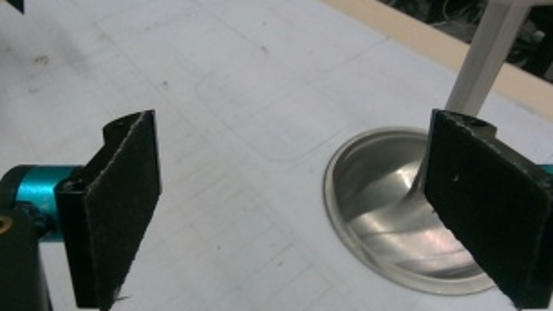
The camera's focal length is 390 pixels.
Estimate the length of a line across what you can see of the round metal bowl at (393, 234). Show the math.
Physical span ≈ 13.4 cm
Edge pixels: (359, 135), (429, 292)
Span in the image = sqrt((429 - 359)^2 + (292 - 135)^2) = 172 px
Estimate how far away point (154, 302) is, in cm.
25.0
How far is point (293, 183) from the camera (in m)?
0.314
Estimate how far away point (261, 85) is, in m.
0.402
